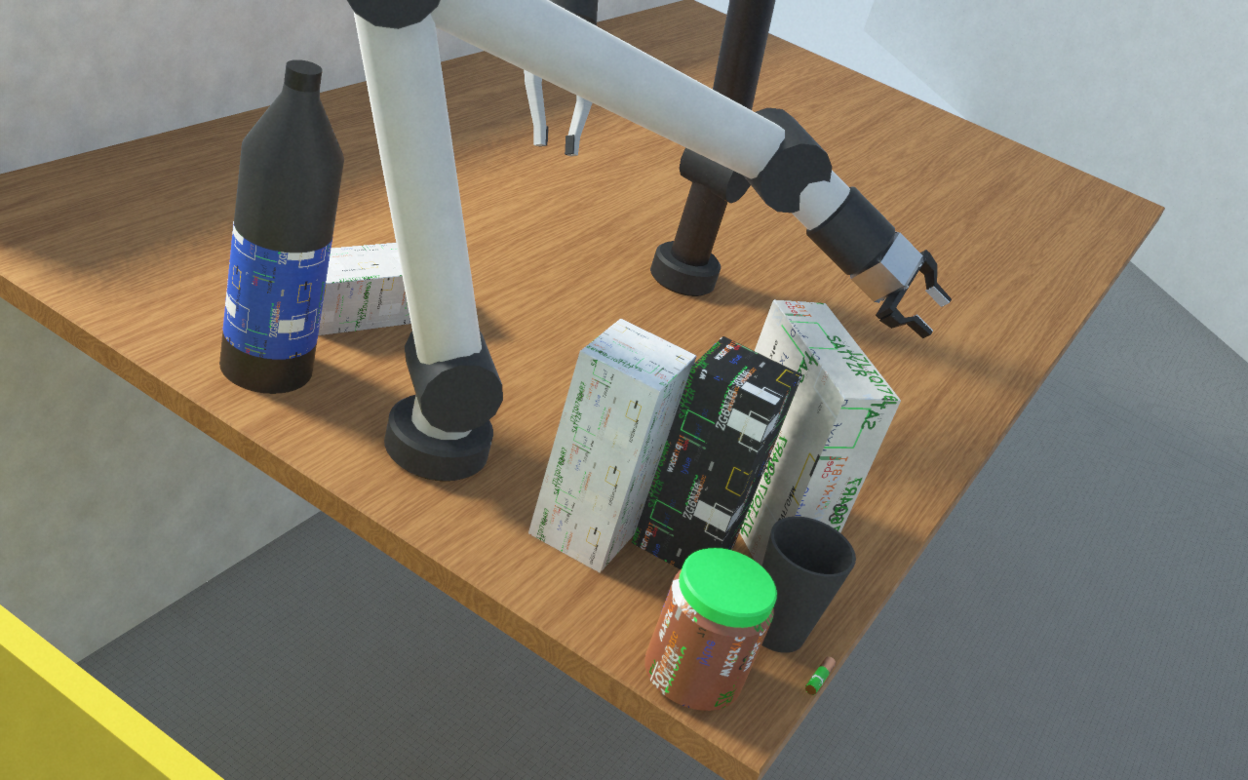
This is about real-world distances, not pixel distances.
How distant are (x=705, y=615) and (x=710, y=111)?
0.455m

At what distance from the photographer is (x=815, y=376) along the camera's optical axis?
1107mm

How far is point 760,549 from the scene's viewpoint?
118.7 centimetres

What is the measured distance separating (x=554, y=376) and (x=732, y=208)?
595 mm

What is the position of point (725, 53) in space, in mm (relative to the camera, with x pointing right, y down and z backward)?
(113, -375, -1425)

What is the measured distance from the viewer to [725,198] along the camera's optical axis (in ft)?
4.998

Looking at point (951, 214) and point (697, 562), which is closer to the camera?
point (697, 562)

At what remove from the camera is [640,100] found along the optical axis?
1.092 meters

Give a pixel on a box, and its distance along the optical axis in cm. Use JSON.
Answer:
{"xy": [609, 443], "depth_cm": 106.4}

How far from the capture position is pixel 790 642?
1.094 metres

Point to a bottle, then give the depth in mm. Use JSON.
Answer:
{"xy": [282, 239], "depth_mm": 1126}

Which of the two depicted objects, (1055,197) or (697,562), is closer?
(697,562)

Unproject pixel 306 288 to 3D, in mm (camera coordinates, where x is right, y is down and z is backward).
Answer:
(-289, -93, -1168)

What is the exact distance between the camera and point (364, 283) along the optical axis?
51.62 inches

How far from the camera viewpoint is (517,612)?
1.062 m

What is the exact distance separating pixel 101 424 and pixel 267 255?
76.6 cm

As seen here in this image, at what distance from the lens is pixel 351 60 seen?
6.049ft

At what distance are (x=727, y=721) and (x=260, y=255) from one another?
0.569m

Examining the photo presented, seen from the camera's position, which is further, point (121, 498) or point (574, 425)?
point (121, 498)
